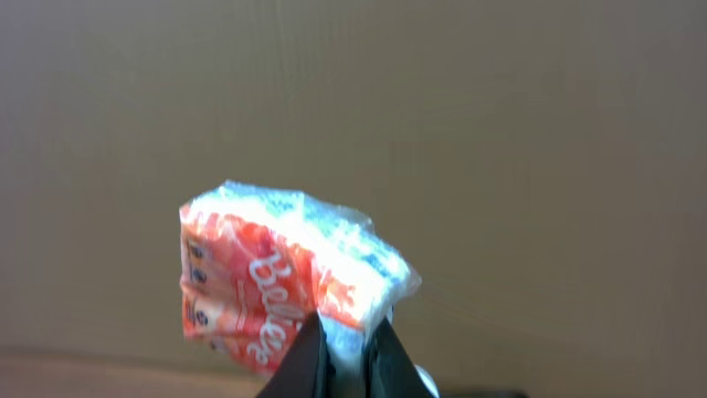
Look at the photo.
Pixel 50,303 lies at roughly 41.1 cm from the camera.
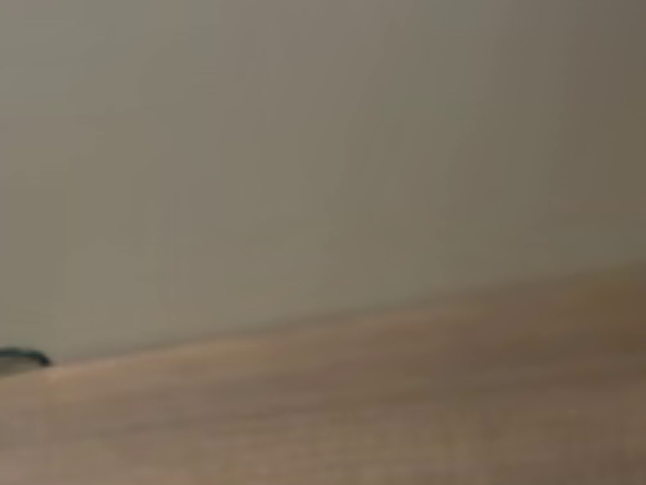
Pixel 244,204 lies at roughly 60.9 cm from the camera.
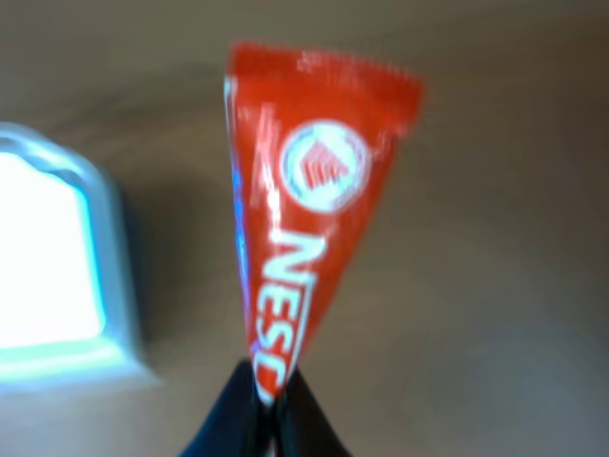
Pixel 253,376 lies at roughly 7.8 cm from the camera.
